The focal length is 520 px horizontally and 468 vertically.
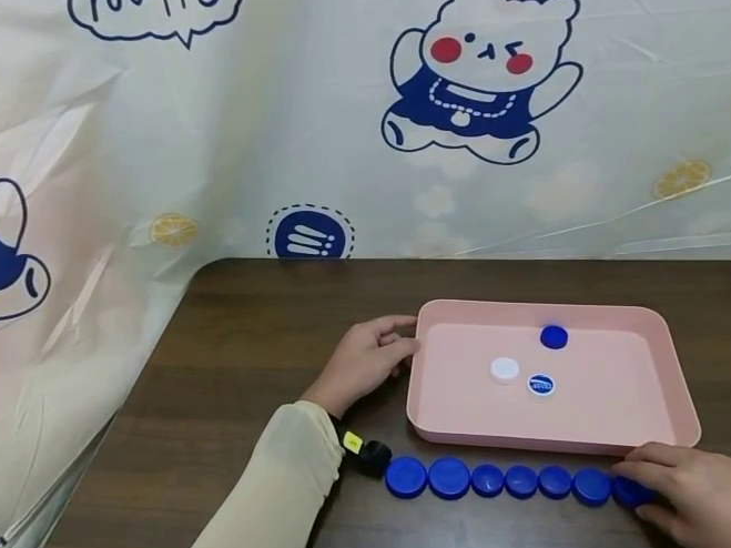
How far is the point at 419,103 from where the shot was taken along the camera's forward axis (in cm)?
55.7

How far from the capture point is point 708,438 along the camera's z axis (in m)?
0.493

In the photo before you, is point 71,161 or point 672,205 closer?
point 71,161

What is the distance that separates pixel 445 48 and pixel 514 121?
11.1 centimetres

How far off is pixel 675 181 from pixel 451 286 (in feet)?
0.970

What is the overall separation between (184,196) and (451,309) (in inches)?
13.83

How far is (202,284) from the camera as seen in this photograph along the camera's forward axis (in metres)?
0.769

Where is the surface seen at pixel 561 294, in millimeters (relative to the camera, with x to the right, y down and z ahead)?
(250, 29, 647)

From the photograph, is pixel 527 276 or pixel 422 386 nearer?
pixel 422 386

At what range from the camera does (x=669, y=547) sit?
0.421 m

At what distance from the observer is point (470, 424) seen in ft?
1.674

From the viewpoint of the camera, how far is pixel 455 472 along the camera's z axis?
0.482 m

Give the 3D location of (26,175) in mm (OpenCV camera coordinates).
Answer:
(-316, -102, 508)

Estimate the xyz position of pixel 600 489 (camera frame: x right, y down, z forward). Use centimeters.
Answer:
(20.9, 21.3, 45.0)

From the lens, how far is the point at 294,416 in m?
0.474

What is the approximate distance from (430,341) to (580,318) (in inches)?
7.16

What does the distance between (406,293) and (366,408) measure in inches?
7.76

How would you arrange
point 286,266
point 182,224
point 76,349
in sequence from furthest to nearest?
1. point 286,266
2. point 182,224
3. point 76,349

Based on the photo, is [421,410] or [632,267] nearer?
[421,410]

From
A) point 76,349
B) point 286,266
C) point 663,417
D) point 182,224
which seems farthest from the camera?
point 286,266

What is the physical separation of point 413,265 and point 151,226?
13.62 inches

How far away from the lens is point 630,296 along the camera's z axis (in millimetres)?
631

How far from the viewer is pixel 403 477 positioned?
0.487m
